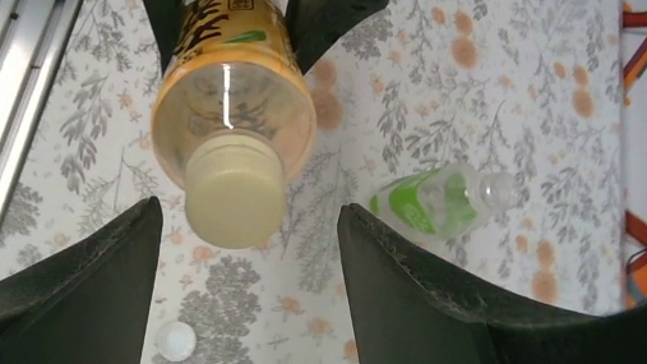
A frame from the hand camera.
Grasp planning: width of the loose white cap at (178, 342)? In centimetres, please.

3.3cm

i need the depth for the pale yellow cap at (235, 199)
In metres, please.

0.144m

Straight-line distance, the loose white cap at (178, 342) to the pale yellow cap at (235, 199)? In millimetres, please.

316mm

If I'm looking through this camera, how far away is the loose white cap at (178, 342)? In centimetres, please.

41.8cm

